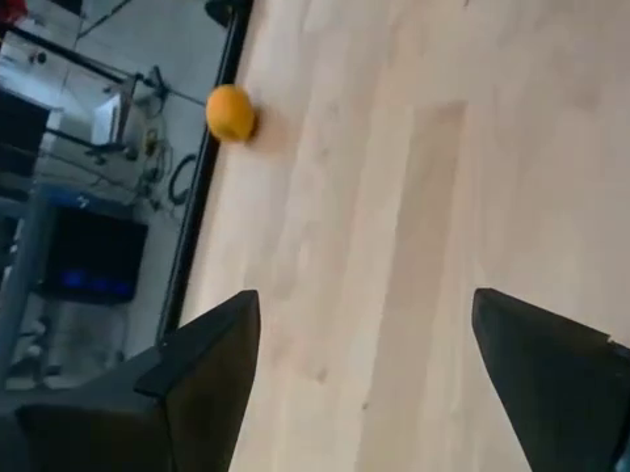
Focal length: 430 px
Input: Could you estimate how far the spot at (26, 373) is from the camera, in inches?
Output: approx. 106.2 in
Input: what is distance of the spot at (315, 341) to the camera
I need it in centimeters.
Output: approx. 38.9 cm
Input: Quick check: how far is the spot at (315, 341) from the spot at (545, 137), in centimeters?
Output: approx. 25.0 cm
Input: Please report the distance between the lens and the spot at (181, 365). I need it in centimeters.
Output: approx. 6.8 cm
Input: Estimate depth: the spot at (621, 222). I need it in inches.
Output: approx. 9.8 in
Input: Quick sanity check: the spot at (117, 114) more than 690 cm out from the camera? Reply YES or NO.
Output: NO
